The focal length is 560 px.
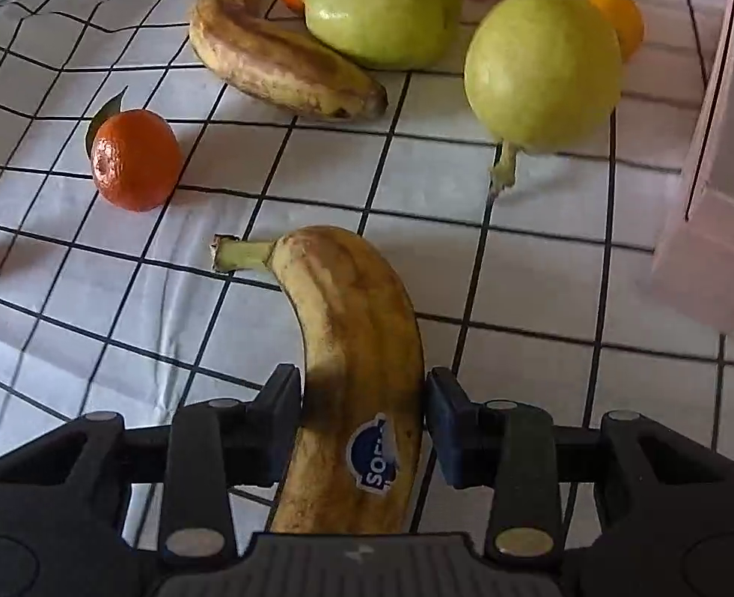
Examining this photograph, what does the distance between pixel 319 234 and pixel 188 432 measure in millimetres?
95

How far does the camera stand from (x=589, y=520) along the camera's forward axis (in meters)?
0.15

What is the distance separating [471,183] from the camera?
0.695 feet

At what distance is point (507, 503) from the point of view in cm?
6.8

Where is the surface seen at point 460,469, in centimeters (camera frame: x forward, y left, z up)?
(9.9, -1.7, -3.2)

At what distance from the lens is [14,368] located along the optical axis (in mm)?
221

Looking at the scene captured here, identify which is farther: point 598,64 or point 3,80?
point 3,80

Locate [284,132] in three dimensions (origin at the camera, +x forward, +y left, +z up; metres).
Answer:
(0.242, 0.037, 0.075)

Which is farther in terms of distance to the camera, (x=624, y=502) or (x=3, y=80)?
(x=3, y=80)

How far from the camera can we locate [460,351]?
18.7 cm

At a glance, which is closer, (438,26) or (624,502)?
(624,502)

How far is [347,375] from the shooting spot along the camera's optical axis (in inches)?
5.43

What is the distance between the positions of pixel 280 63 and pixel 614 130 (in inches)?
5.66

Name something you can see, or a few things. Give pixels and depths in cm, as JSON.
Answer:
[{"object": "browning yellow banana", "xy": [355, 364], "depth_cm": 13.9}]

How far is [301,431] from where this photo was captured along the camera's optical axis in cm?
13.4

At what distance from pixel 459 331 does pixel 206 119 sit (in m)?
0.16

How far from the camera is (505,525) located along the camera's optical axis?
64 millimetres

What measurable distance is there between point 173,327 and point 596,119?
0.590ft
